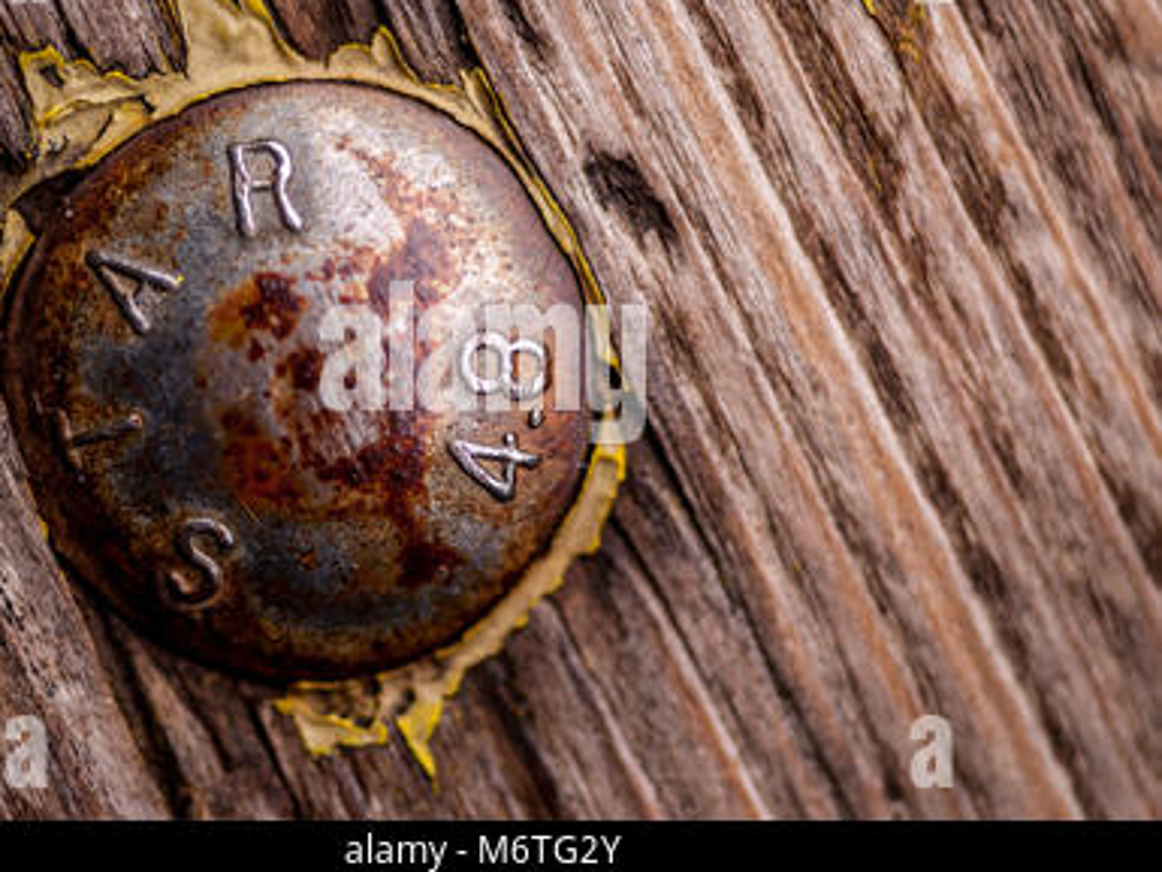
the domed metal cap camera distance:
5 cm
range to pixel (973, 233):
5 cm
distance from camera to pixel (475, 475):
5 cm
pixel (439, 719) to pixel (894, 101) straight line:
3 cm
pixel (973, 233) distance from the domed metal cap at pixel (294, 378):
3 cm
camera range to pixel (894, 101):
5 cm
